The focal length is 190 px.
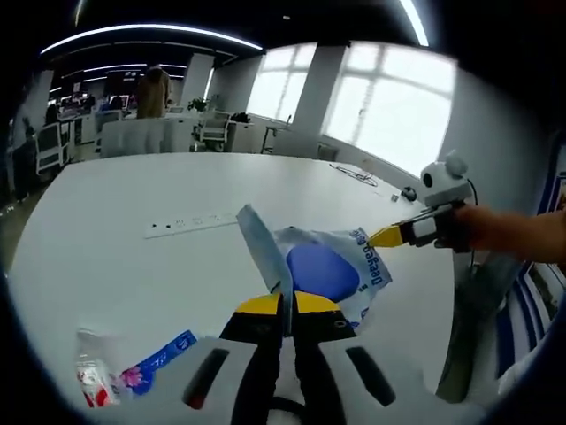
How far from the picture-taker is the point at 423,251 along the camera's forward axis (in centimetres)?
56.8

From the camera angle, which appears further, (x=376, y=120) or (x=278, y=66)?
(x=278, y=66)

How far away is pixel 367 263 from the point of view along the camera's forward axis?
8.27 inches

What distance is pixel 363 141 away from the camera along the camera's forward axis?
7.440 ft

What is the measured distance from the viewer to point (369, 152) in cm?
224.1

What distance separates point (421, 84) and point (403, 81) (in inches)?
9.90

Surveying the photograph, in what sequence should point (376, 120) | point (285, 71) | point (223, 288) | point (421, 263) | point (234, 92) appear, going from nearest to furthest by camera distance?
point (223, 288)
point (421, 263)
point (376, 120)
point (285, 71)
point (234, 92)

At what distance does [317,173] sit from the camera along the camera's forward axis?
1.065 meters

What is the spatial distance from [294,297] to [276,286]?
15mm

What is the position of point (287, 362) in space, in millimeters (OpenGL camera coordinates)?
(-1, -196, -183)

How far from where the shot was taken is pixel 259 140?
327.0 cm

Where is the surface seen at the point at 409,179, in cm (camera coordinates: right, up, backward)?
(143.9, 37.7, -187.3)

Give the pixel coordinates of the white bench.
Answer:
[115, 221]

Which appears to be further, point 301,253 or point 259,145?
point 259,145

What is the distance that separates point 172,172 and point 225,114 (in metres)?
2.744

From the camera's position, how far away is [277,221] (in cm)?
48.3

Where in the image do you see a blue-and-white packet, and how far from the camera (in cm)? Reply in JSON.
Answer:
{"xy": [329, 270], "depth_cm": 15.9}

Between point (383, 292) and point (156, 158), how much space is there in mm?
919

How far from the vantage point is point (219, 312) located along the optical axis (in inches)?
8.80
